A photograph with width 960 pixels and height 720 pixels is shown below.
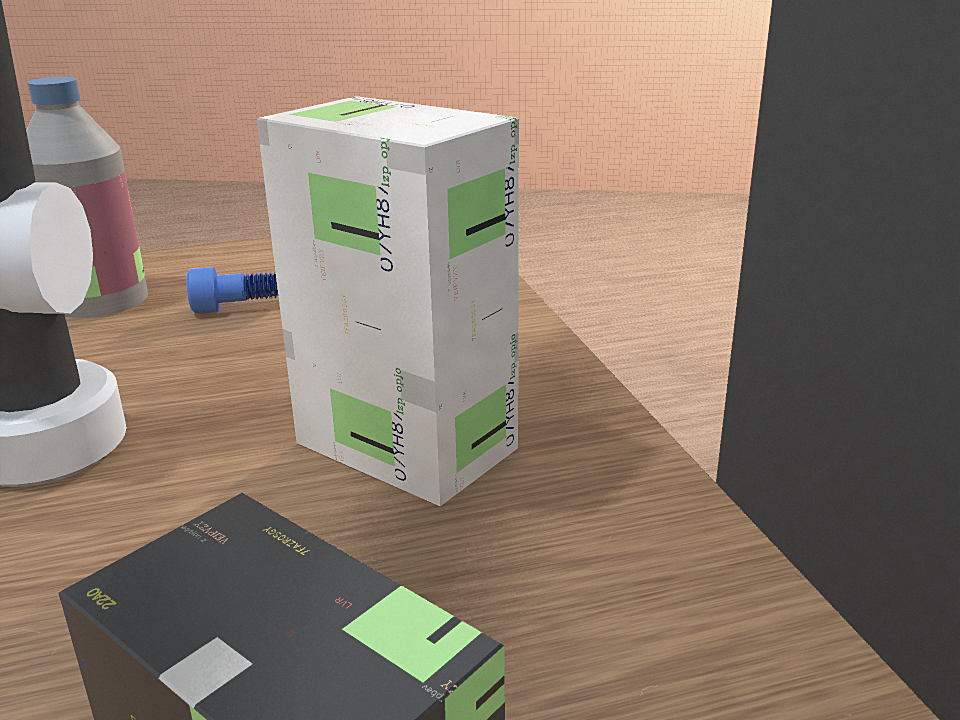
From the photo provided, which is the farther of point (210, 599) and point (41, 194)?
point (41, 194)

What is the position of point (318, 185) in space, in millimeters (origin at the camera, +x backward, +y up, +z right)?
(-396, 76, -70)

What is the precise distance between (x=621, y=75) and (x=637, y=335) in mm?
1253

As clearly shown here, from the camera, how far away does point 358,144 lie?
372mm

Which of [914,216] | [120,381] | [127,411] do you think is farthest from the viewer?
[914,216]

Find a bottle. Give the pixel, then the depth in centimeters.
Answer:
[96,185], 60.5 centimeters

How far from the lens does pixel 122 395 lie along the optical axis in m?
0.53

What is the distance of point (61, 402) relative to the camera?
0.45 m

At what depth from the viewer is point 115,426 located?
0.47 meters

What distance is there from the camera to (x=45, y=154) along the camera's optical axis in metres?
0.59

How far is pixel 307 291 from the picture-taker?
0.43 meters

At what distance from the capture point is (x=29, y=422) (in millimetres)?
434

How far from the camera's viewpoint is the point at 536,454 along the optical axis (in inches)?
18.35

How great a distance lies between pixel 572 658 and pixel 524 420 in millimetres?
178

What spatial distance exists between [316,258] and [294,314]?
3.8 cm

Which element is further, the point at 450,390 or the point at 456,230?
the point at 450,390

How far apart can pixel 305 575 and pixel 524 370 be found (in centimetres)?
30.3

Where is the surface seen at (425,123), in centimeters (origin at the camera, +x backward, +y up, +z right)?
(-38.7, 10.1, -2.3)
